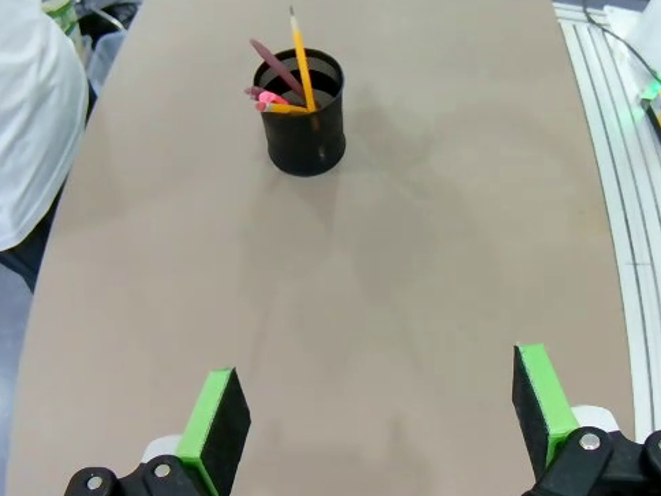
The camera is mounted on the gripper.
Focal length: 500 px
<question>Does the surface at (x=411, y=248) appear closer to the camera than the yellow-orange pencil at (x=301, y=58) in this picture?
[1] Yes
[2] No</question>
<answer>[2]</answer>
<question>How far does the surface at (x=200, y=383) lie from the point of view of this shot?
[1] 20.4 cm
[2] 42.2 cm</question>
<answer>[2]</answer>
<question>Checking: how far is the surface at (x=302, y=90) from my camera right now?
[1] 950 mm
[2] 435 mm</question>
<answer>[2]</answer>
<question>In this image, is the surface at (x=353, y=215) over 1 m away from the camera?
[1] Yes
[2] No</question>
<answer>[2]</answer>
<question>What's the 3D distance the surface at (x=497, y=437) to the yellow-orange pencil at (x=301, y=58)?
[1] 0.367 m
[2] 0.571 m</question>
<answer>[1]</answer>
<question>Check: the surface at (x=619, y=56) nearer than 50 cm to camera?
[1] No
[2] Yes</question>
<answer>[1]</answer>
